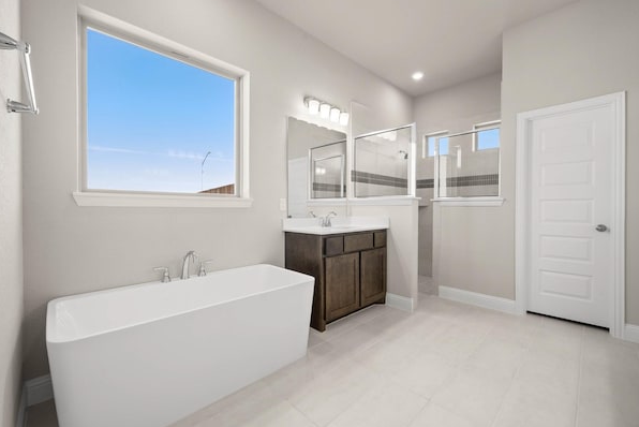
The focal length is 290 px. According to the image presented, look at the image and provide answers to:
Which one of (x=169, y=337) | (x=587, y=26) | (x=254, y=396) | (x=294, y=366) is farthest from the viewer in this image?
(x=587, y=26)

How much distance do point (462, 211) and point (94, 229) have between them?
3.51 m

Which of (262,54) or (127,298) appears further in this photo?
(262,54)

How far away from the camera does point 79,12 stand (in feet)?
5.98

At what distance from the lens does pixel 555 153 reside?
2.87m

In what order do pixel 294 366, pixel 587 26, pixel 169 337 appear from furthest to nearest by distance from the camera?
pixel 587 26
pixel 294 366
pixel 169 337

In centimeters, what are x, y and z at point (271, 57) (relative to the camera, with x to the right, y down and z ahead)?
(-47, -151, 282)

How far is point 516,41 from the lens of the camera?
3.11 meters

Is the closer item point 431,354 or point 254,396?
point 254,396

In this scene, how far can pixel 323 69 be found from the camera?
3.35 metres

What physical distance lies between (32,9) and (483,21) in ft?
12.1

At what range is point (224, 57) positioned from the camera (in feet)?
8.14

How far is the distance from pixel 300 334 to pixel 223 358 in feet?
1.93

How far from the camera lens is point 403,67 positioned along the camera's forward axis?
3973mm

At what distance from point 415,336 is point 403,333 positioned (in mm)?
103

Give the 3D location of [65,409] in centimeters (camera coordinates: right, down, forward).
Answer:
(-104, 80, 119)

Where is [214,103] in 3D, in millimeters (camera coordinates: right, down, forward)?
(-936, -981, 2590)

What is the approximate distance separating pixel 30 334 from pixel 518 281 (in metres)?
3.95

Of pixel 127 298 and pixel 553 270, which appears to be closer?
pixel 127 298

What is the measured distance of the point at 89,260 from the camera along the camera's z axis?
5.98ft

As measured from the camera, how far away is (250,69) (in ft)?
8.68

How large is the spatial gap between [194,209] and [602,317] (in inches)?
143

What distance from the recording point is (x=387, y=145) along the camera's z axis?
12.1 ft
